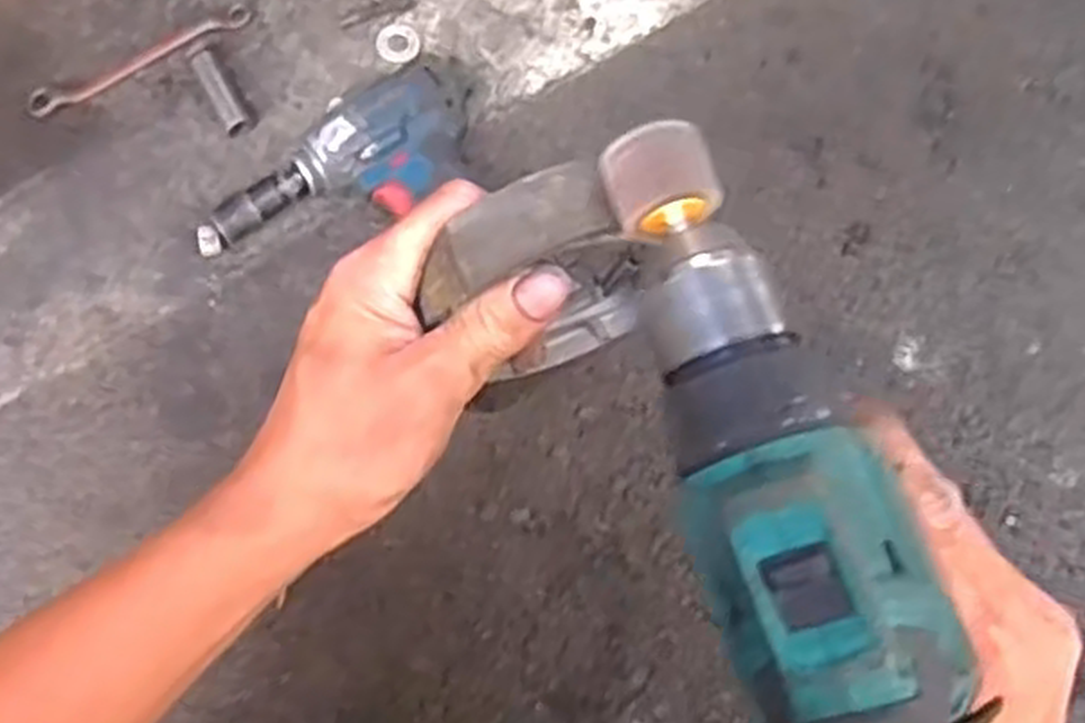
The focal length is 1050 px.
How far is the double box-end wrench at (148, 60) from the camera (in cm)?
83.3
